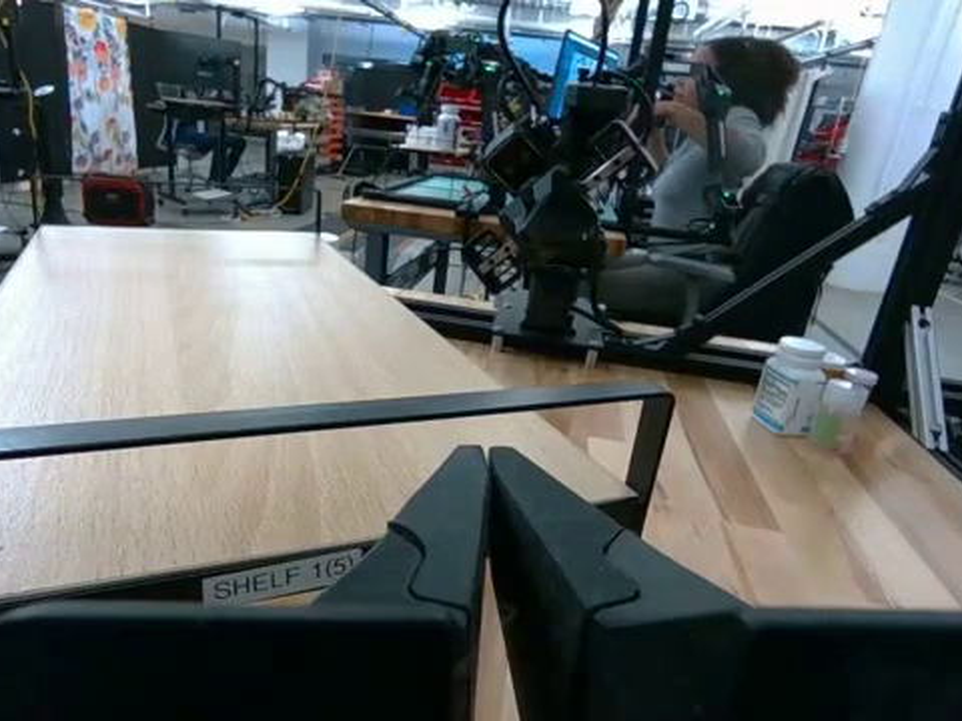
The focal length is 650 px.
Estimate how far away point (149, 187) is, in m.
5.00
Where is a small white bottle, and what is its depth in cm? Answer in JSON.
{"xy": [790, 383], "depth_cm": 59.4}
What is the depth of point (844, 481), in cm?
53.1
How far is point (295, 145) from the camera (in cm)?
545.1
